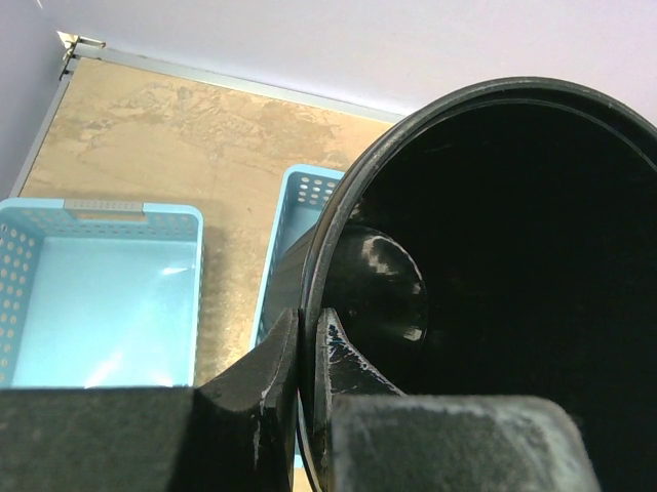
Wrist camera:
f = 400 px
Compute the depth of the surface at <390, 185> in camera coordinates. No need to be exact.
Roughly 9 in from the viewpoint.
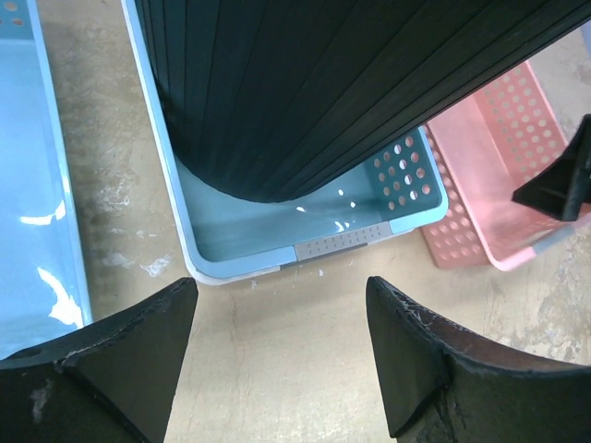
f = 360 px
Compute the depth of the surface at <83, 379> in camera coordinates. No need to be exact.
Roughly 3 in from the viewpoint.
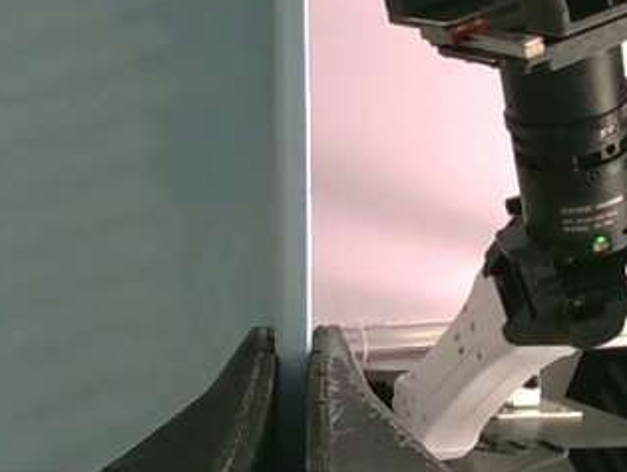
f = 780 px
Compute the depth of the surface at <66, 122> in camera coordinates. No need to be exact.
Roughly 9 in from the viewpoint.
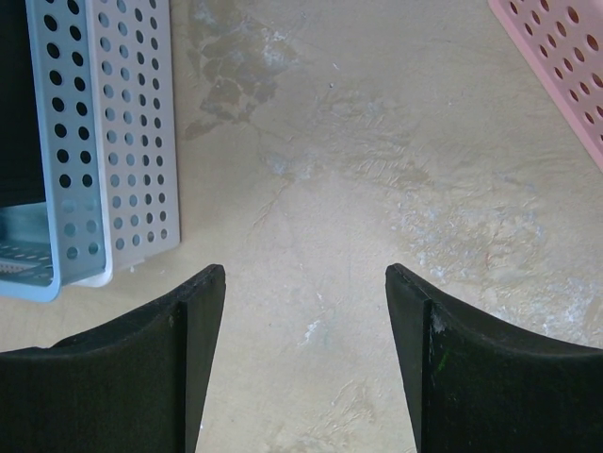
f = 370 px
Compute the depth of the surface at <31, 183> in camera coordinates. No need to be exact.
Roughly 10 in from the viewpoint.
